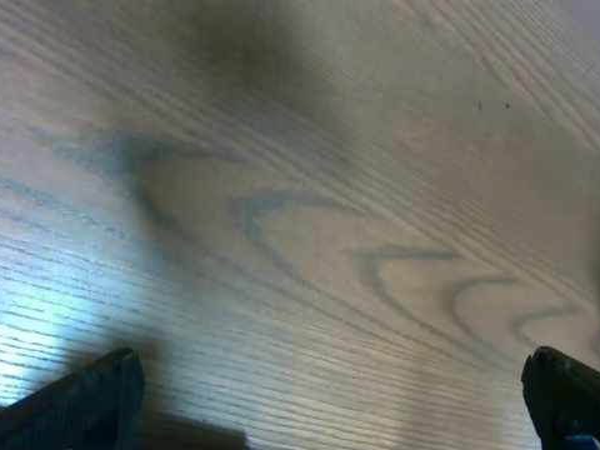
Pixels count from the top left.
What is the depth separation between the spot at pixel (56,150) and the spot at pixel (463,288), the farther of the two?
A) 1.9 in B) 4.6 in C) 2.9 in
B)
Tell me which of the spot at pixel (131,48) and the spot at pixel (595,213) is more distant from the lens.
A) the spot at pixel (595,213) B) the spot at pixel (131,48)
A)
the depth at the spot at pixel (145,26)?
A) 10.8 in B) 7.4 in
A)
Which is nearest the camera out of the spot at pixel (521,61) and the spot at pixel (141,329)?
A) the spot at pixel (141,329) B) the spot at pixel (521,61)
A)
